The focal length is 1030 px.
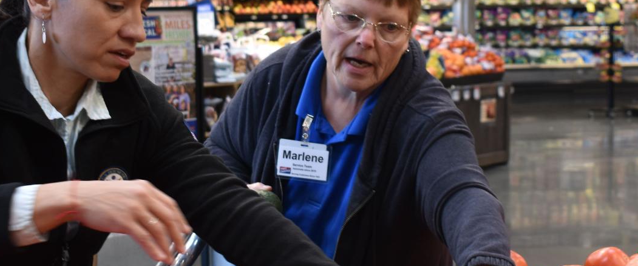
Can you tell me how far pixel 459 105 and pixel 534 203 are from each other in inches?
70.0

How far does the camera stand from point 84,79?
5.94 feet

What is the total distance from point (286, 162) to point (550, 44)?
687 inches

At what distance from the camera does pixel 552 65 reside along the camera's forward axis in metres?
18.9

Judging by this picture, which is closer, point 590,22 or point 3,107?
point 3,107

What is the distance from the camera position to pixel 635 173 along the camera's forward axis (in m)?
9.66

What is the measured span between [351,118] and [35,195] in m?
1.08

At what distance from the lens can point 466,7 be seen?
12710 millimetres

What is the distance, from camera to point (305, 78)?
2.45m

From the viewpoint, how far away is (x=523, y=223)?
744 centimetres

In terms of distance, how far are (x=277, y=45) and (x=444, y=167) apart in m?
8.34

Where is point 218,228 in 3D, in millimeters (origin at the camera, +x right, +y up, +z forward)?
(-184, -174, 1870)

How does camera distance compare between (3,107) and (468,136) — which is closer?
(3,107)

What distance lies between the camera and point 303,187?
239cm

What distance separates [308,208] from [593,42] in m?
17.6

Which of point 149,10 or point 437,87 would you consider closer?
point 437,87

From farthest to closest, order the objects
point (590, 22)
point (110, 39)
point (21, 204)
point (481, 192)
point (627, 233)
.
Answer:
1. point (590, 22)
2. point (627, 233)
3. point (481, 192)
4. point (110, 39)
5. point (21, 204)

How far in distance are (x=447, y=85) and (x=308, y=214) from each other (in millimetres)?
7372

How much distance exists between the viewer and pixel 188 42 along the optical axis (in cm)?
602

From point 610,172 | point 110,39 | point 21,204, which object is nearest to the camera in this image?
point 21,204

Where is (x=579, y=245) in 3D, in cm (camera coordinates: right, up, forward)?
(167, -72, 666)

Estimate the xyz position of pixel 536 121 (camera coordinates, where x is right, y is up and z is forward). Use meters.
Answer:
(3.10, 0.16, 14.82)

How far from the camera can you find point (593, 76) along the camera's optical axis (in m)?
19.2
